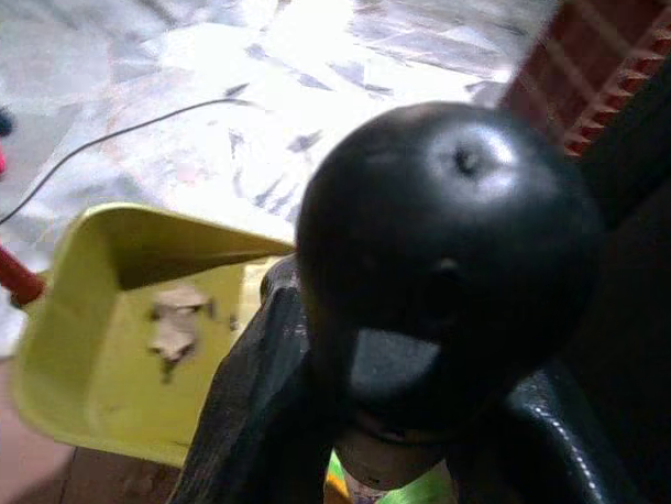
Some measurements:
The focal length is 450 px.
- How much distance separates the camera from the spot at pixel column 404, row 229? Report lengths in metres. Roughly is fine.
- Depth: 0.05 m.
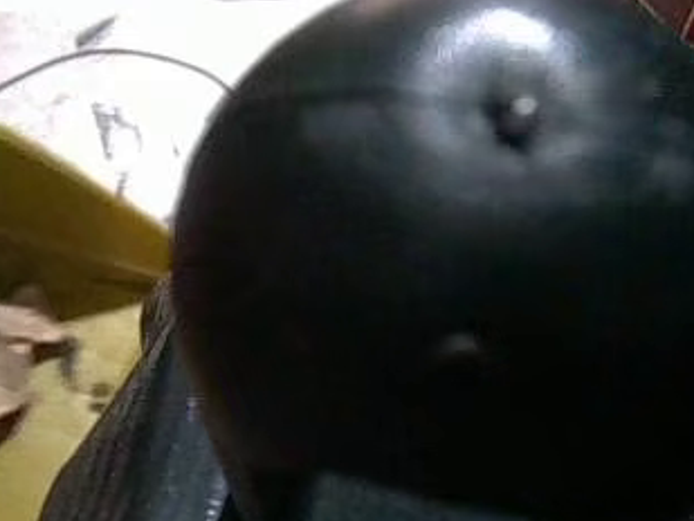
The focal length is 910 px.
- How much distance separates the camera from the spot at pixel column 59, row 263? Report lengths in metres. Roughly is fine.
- Depth: 0.56 m.
